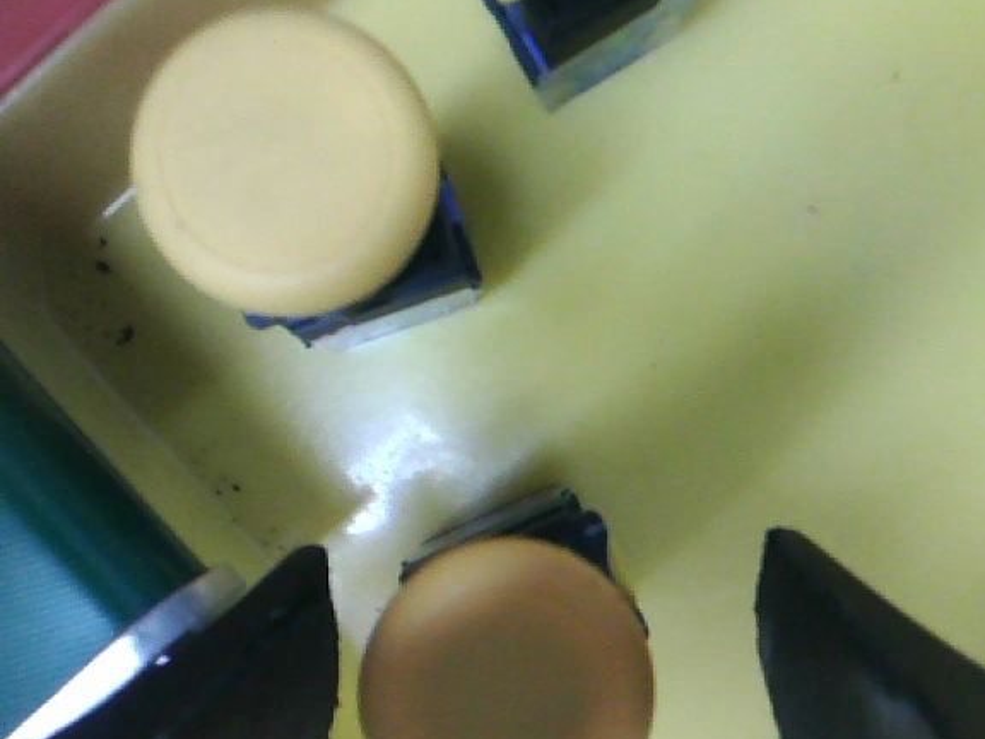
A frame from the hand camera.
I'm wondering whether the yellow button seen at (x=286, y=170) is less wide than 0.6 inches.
Nope.
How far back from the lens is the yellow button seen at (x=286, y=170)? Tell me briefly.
4.2 inches, roughly.
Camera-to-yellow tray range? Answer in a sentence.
Its depth is about 7.3 inches.
